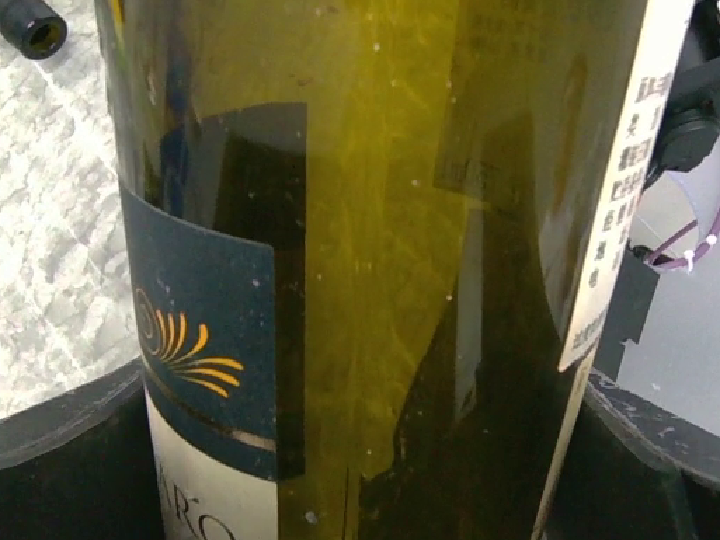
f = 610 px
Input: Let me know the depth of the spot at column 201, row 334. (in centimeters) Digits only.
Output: 7.1
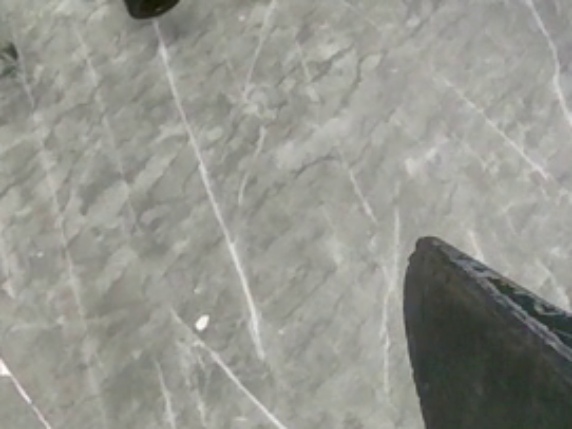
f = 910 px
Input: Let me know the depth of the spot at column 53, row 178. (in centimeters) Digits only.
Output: 43.4
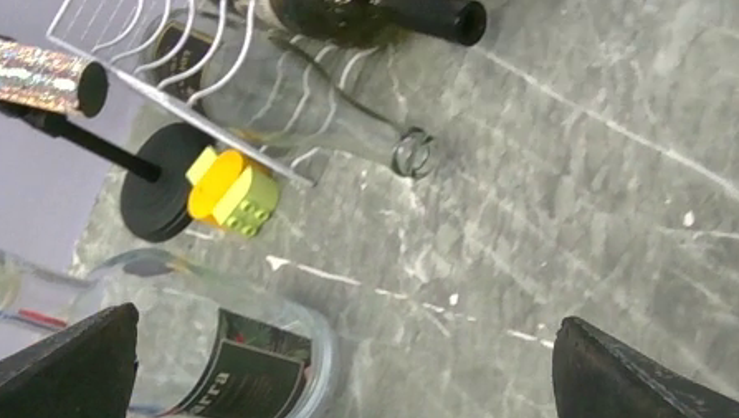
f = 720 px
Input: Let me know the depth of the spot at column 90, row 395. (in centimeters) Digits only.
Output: 12.2
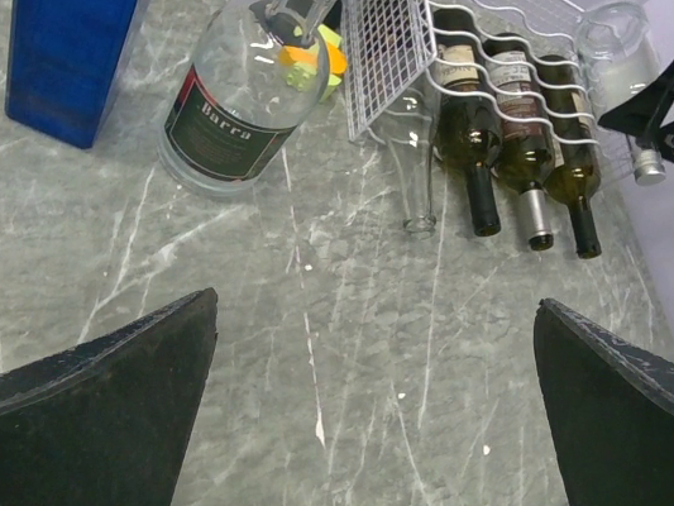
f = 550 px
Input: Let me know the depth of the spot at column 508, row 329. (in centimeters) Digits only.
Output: 59.3
